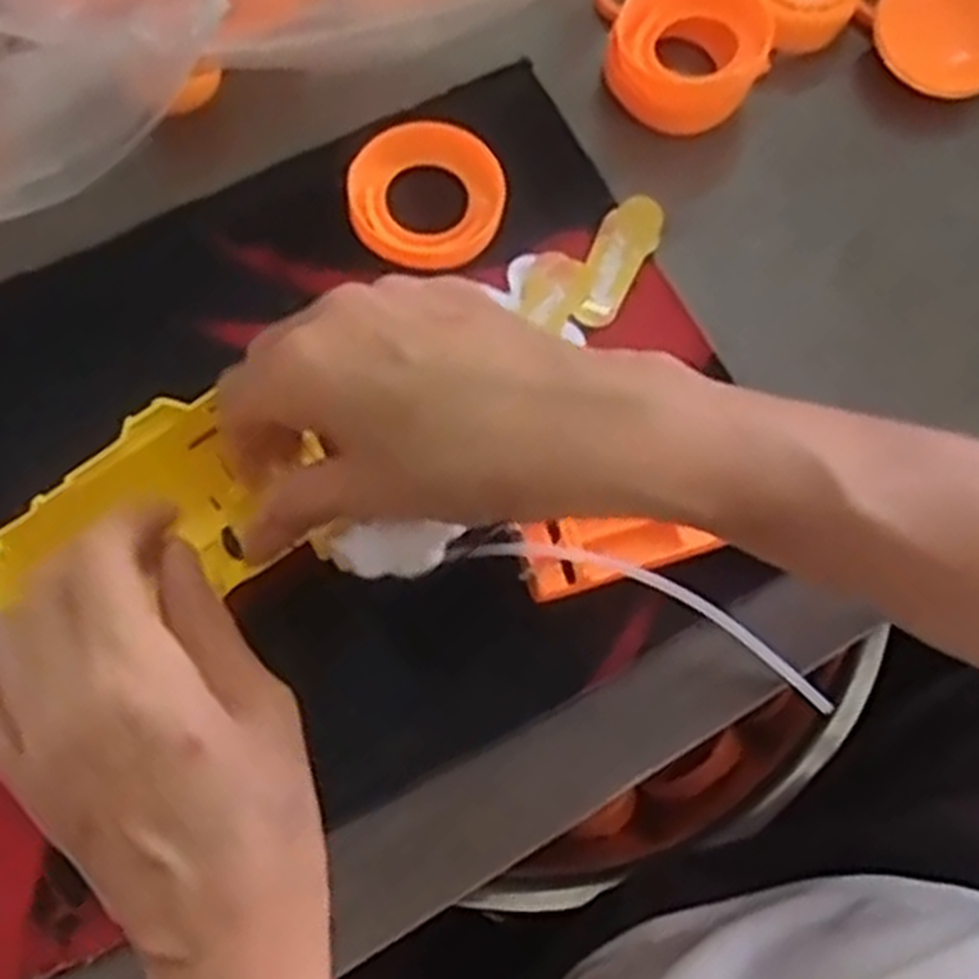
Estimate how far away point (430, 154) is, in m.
0.41
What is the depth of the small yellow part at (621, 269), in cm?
41.2
